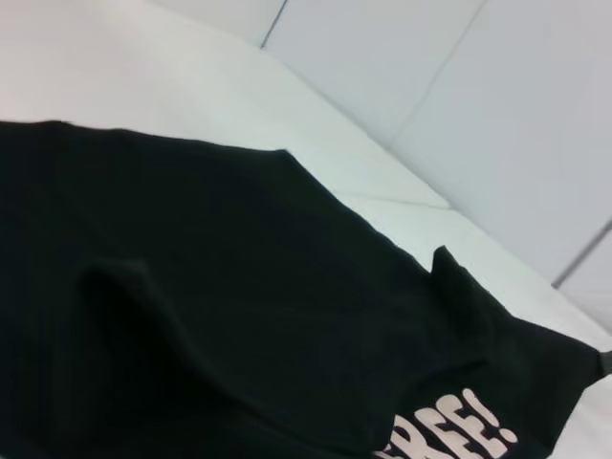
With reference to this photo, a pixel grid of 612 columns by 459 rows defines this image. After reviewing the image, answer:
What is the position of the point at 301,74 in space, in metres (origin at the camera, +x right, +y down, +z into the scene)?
(0.005, -0.321, 1.183)

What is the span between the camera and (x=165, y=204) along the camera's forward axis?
441mm

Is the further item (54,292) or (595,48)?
(595,48)

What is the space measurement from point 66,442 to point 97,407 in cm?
2.3

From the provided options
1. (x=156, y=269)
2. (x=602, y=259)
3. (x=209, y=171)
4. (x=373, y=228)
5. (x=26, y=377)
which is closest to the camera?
(x=26, y=377)

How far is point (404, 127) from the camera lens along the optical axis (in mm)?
1050

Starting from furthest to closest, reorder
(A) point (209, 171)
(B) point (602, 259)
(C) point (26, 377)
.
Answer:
1. (B) point (602, 259)
2. (A) point (209, 171)
3. (C) point (26, 377)

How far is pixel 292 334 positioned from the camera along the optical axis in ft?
1.246

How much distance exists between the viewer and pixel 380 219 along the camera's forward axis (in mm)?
712

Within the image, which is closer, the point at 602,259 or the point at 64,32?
the point at 64,32

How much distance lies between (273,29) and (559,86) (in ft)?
1.931

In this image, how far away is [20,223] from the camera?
0.330 m

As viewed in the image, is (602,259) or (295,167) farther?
(602,259)

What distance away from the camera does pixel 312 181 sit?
2.140ft

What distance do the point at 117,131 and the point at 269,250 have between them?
0.556 ft

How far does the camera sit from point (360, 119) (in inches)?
43.46

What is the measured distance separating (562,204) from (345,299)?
0.565 m

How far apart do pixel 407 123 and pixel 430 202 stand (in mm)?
184

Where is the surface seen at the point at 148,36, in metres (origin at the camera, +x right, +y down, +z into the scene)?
(-0.211, -0.275, 0.823)

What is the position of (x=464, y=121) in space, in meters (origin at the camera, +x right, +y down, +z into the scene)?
(0.277, -0.186, 0.982)

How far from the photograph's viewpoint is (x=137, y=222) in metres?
0.400

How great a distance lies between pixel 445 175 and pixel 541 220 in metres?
0.176

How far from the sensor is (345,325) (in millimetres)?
421
